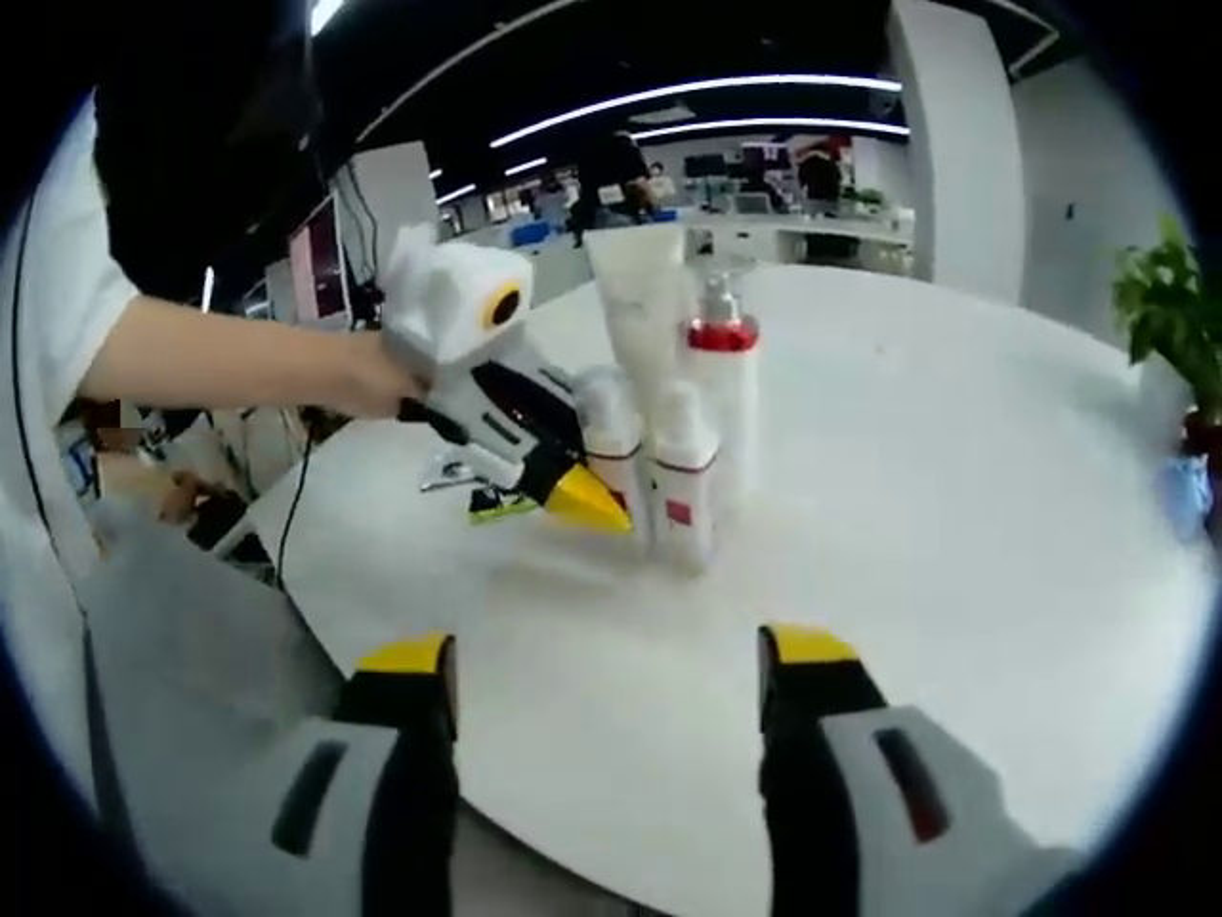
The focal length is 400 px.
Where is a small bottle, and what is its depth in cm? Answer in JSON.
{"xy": [684, 438], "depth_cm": 18.1}
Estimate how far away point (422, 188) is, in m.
3.532
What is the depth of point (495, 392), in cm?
24.2
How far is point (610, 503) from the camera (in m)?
0.211
